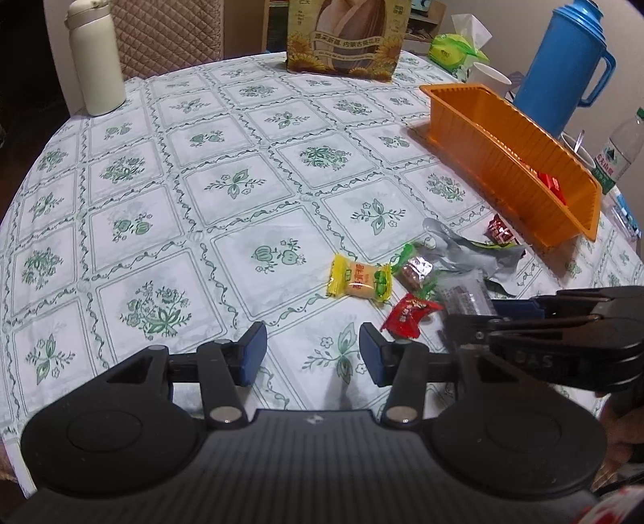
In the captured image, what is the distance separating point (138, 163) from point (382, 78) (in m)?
0.42

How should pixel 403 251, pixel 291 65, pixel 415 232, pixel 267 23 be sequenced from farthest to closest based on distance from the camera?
pixel 267 23, pixel 291 65, pixel 415 232, pixel 403 251

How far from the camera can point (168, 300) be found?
0.631 feet

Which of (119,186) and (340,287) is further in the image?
(119,186)

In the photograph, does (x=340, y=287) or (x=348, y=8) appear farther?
(x=348, y=8)

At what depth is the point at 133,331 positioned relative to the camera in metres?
0.17

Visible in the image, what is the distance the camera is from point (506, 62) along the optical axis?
2.853ft

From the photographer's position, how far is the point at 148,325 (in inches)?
7.08

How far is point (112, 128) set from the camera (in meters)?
0.30

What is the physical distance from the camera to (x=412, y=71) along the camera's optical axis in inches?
20.48

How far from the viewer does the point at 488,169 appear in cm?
29.9

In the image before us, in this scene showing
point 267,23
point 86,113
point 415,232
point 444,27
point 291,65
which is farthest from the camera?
point 444,27

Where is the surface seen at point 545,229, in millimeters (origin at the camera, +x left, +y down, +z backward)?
(-263, -29, -267)

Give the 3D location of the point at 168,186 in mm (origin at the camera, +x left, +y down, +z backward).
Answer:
(136, -64, -252)

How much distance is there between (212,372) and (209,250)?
0.501ft

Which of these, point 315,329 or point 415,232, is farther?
point 415,232

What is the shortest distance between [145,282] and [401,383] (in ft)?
0.63

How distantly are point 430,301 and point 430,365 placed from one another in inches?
5.16

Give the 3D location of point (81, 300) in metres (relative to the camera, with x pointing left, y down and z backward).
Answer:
(0.179, 0.035, -0.178)

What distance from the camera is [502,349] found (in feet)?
0.43

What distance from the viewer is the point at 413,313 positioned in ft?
0.65

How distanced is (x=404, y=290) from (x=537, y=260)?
0.18 m

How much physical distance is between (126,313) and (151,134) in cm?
22.4
